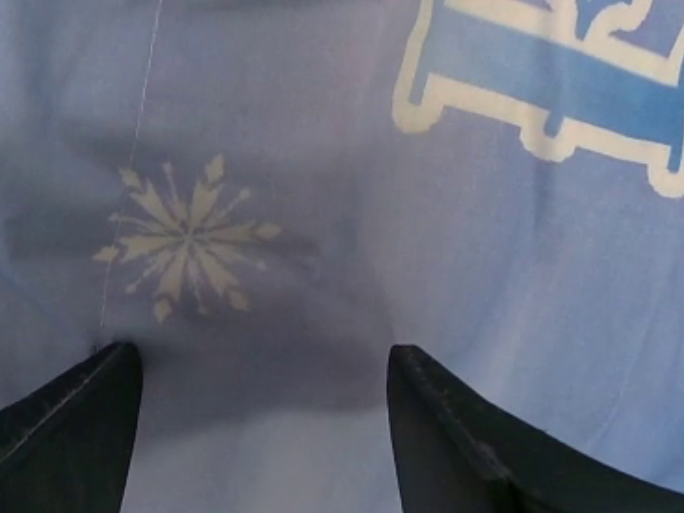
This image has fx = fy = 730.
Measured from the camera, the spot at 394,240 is 15.3 centimetres away.
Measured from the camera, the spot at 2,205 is 12.4 centimetres away.
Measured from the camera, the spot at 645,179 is 17.0 centimetres away.
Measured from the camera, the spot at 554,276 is 16.9 centimetres away.
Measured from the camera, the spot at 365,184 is 14.6 centimetres away.
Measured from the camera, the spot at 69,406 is 10.4 centimetres away.
